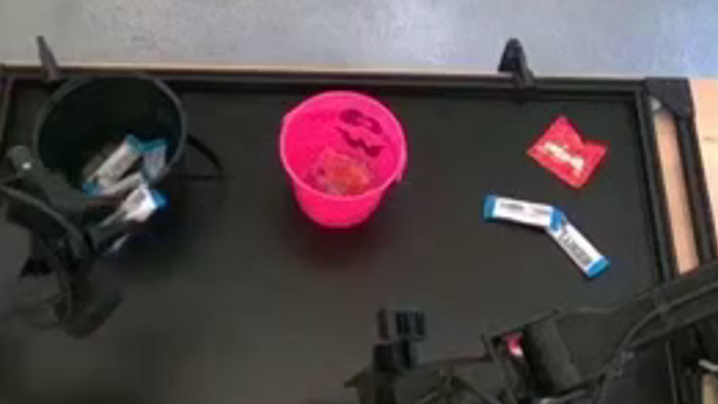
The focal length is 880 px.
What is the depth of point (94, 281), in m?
0.780
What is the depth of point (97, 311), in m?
0.784
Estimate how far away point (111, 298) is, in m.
0.781
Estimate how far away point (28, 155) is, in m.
0.828
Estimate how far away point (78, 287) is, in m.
0.781
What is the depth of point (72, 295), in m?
0.796
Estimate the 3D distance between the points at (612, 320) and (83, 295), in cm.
45.0
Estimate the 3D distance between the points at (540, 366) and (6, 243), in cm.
44.5
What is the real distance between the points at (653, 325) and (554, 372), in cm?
8.6
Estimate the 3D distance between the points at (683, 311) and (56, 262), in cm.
54.0
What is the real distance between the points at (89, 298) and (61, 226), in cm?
6.8
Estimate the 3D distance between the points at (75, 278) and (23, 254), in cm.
5.0
